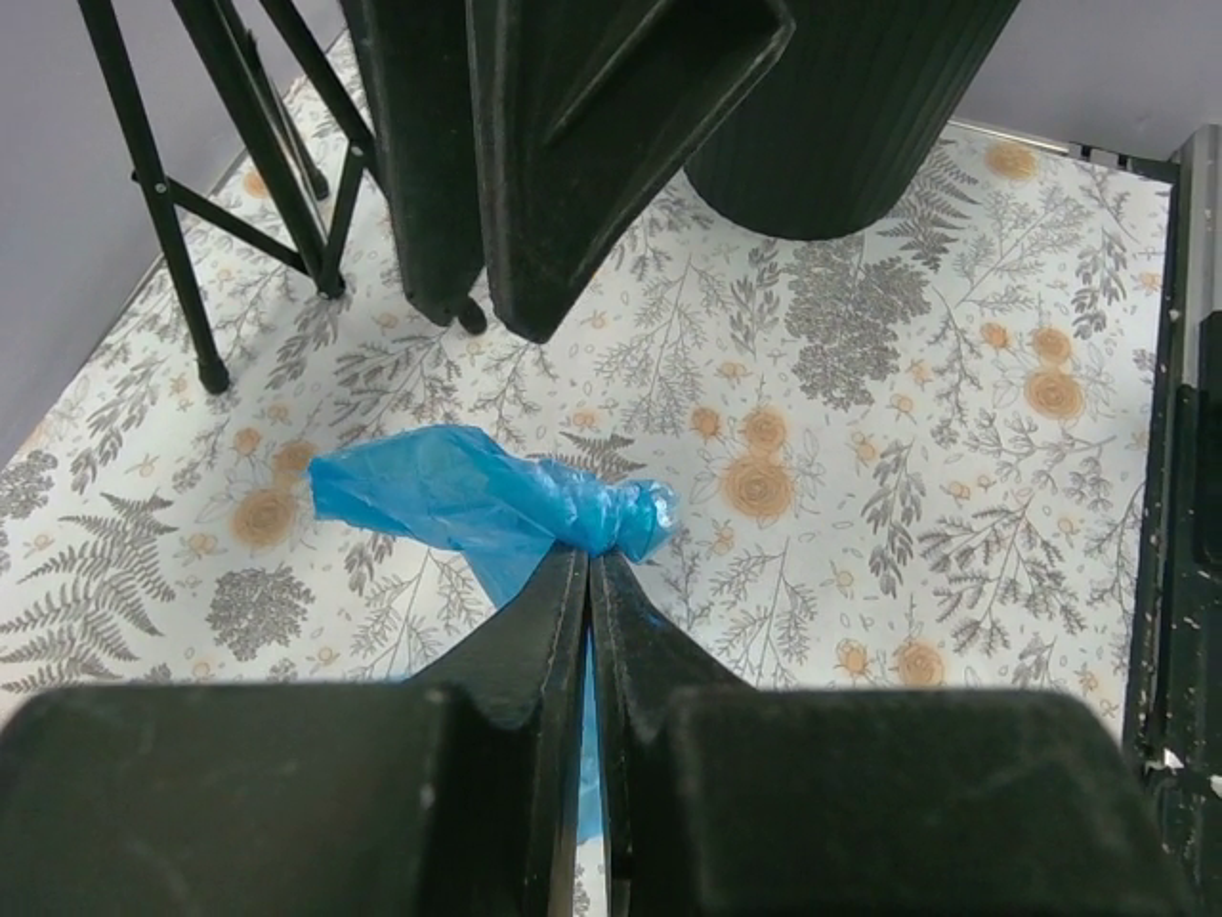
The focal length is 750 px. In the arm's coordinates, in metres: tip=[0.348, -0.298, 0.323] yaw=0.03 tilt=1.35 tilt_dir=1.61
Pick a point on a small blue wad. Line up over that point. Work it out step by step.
Small blue wad: at (520, 507)
Going straight down, the gripper lands at: (589, 556)
Offset right in the image ≈ -0.013 m
Offset up in the image ≈ 0.006 m
Image right, in the arm's axes = (cos(yaw), sin(yaw)) = (cos(0.03), sin(0.03)) = (1.000, 0.030)
Image up, in the arm's axes = (-sin(yaw), cos(yaw)) = (-0.030, 1.000)
Move = offset right × image right + offset up × image up = -0.013 × (1.000, 0.030) + 0.006 × (-0.030, 1.000) = (-0.013, 0.006) m
Target = tip + move = (0.348, -0.298) + (-0.013, 0.006) = (0.335, -0.292) m
Length of the move = √((-0.013)² + 0.006²) = 0.014 m
Lined up to begin with (within 0.02 m)? 0.014 < 0.02, so yes
